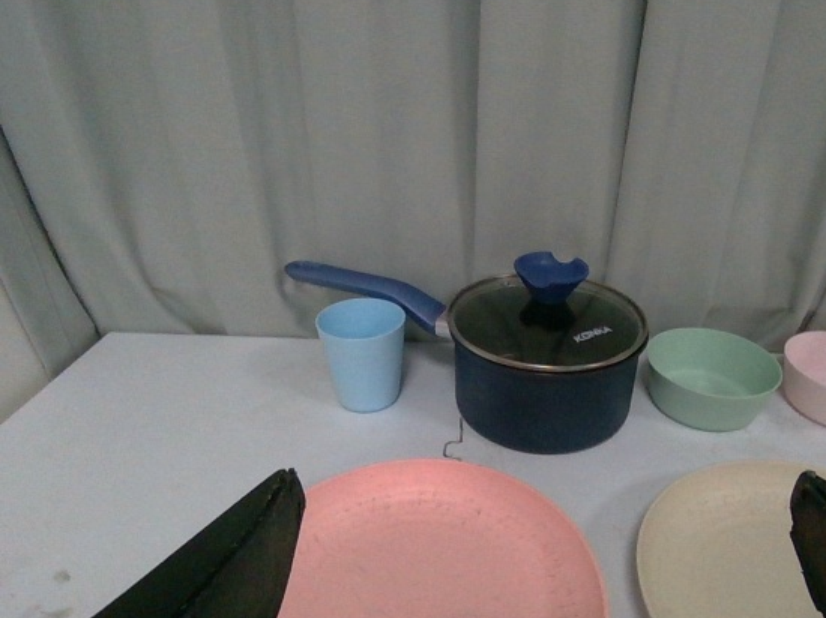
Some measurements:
the pink plate seen at 428,582 ahead of fingertips along the approach axis ... 18.1 cm
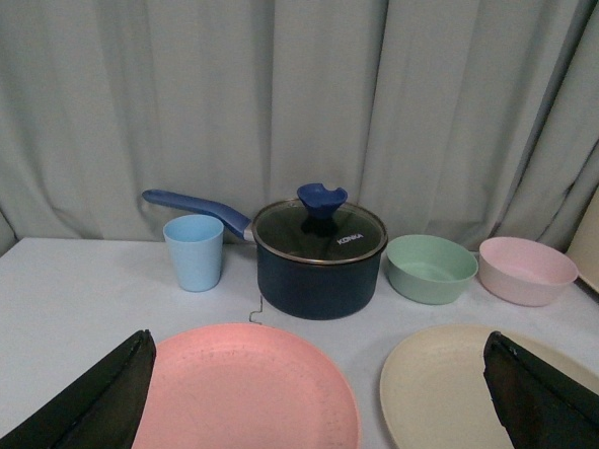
the pink plate seen at 245,406 ahead of fingertips along the approach axis ... 18.1 cm
